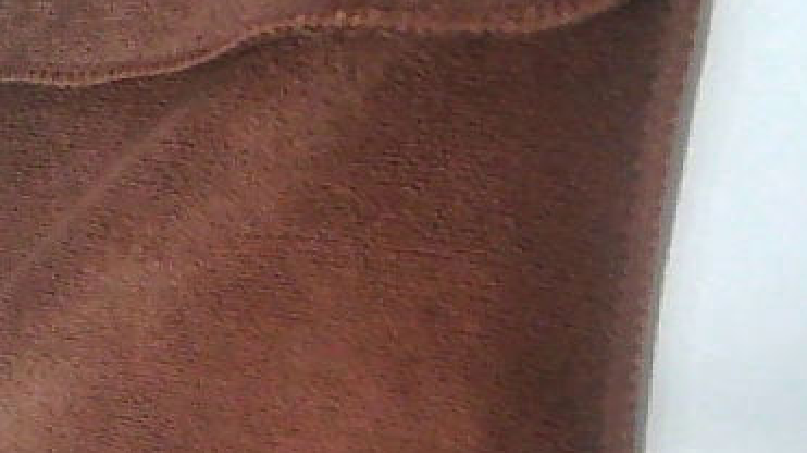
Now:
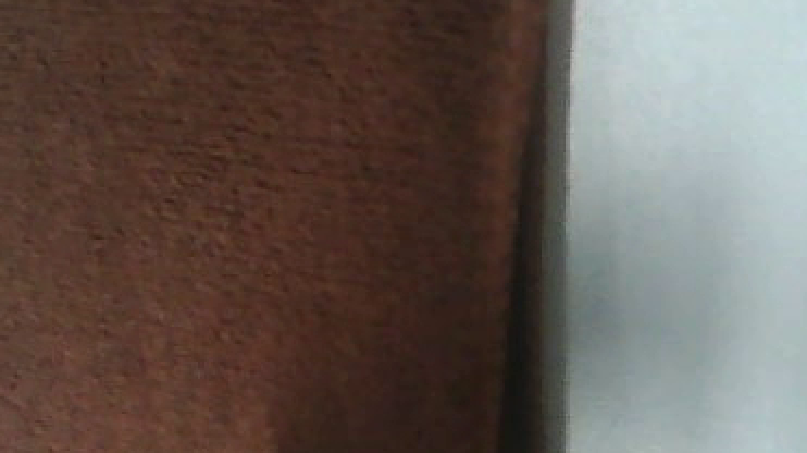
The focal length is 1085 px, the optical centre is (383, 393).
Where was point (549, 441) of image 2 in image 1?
out of view
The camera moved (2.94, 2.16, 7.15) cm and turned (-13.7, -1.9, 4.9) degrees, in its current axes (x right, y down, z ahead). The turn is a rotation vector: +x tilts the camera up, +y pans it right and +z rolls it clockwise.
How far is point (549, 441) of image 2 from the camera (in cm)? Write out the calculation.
Match in image 1: out of view, so can't triangulate
Depth by eye ≈ 13.2 cm
